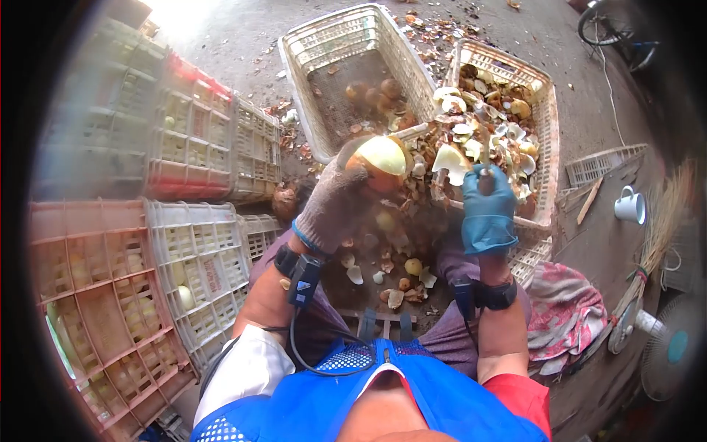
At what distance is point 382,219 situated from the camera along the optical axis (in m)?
0.664

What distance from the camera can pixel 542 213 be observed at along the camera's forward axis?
20.04 inches

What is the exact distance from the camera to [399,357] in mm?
270

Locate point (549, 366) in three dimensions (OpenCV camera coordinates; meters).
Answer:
(0.485, 0.382, 0.389)

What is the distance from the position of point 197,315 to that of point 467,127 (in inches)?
27.21

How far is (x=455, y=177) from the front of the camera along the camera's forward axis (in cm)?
33.7

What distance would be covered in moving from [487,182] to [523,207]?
0.431 m

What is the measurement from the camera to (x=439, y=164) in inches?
13.68

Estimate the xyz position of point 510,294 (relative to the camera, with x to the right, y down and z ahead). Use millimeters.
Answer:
(184, 89, 256)

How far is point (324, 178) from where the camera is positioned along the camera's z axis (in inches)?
10.88

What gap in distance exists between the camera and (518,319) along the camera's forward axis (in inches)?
10.19

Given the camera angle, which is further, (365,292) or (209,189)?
(365,292)

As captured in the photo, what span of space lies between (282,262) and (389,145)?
204 millimetres

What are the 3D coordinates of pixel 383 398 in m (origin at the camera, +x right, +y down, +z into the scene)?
(0.011, 0.175, 0.186)

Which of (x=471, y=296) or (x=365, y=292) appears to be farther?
(x=365, y=292)

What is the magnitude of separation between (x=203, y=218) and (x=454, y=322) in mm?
576

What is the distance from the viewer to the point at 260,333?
0.240 meters

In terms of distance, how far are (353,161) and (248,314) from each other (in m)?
0.261

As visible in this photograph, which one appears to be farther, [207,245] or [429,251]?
[429,251]

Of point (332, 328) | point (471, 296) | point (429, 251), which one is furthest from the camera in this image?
point (429, 251)

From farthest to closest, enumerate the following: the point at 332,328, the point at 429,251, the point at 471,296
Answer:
the point at 429,251, the point at 332,328, the point at 471,296

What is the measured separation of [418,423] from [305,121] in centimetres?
60.9

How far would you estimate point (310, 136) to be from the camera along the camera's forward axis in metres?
0.504
